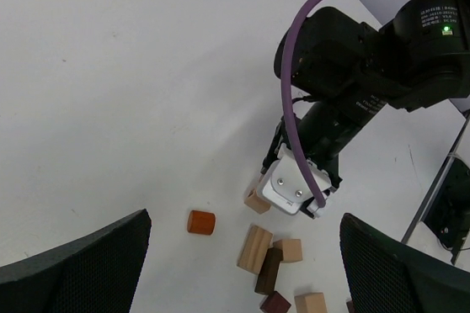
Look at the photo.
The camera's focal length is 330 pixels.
If I pad the canvas so the tan cube @ (310,303) ends up centred, which side needs no padding, right or left?
left
If the tan cube @ (310,303) slid straight away from the gripper, which way would it move across this image, right or left?
right
